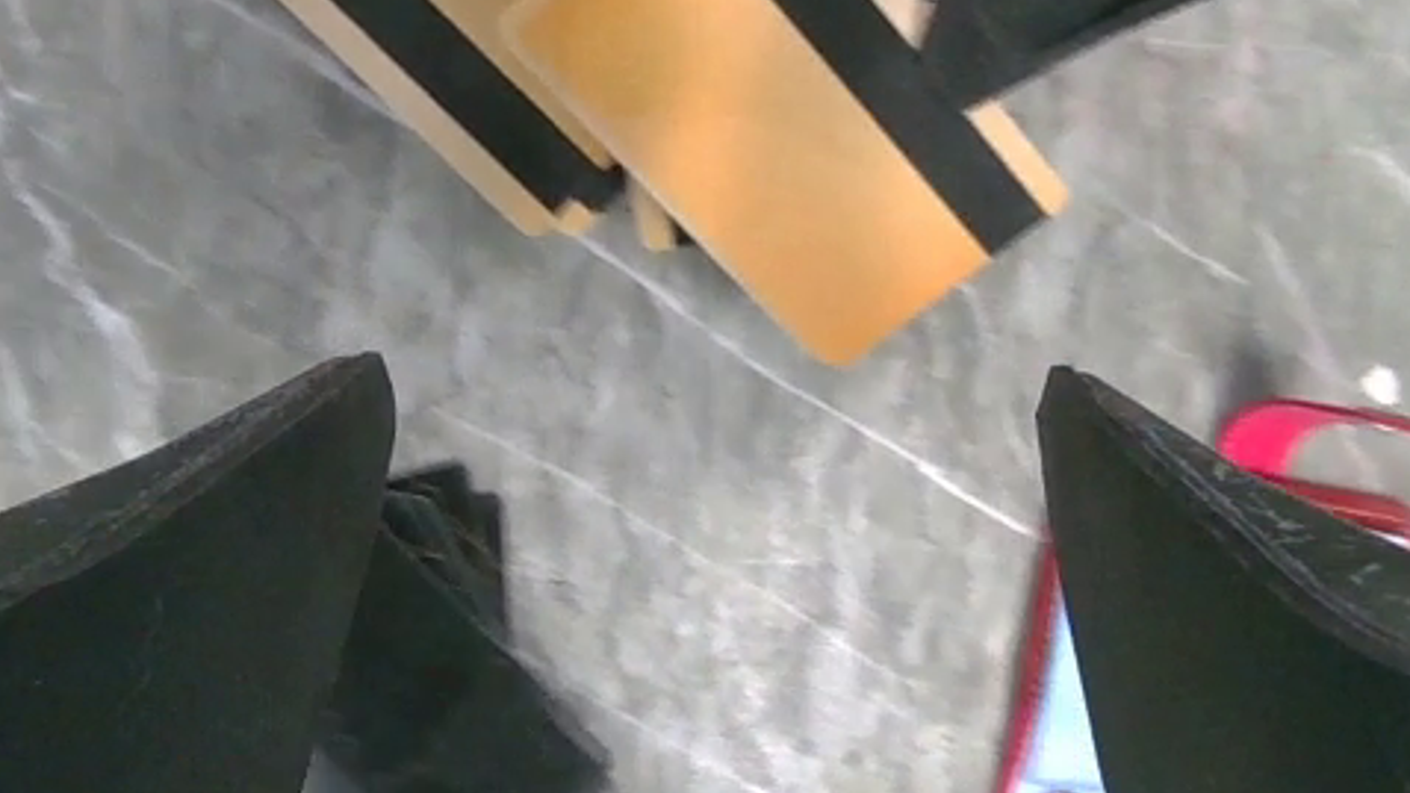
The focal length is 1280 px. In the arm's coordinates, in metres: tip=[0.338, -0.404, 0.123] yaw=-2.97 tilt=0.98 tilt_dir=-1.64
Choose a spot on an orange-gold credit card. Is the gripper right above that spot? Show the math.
Orange-gold credit card: at (718, 28)
Going straight down, the gripper lands at: (554, 356)
Offset right in the picture ≈ 0.015 m
Offset up in the picture ≈ 0.054 m
Picture right, in the arm's axes = (cos(yaw), sin(yaw)) = (cos(-2.97), sin(-2.97)) = (-0.985, -0.171)
Picture up, in the arm's axes = (-sin(yaw), cos(yaw)) = (0.171, -0.985)
Move = offset right × picture right + offset up × picture up = 0.015 × (-0.985, -0.171) + 0.054 × (0.171, -0.985) = (-0.006, -0.056) m
New position = tip + move = (0.338, -0.404) + (-0.006, -0.056) = (0.332, -0.460) m
Distance to move = √((-0.006)² + (-0.056)²) = 0.056 m
Lined up (within 0.02 m)? 0.056 ≥ 0.02, so no
